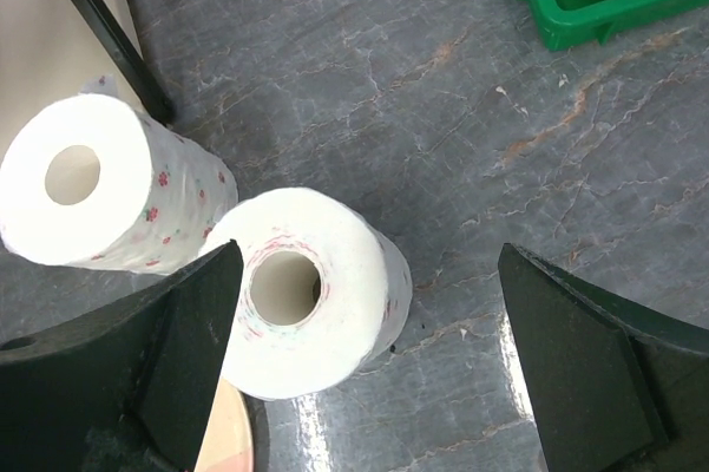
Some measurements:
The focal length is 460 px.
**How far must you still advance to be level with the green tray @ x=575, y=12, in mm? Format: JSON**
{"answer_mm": 203}

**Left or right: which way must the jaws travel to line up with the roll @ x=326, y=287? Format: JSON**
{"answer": "left"}

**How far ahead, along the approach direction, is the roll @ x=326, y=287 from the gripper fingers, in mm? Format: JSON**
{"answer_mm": 35}

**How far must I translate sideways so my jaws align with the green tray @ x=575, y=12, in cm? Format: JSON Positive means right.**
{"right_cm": 13.5}

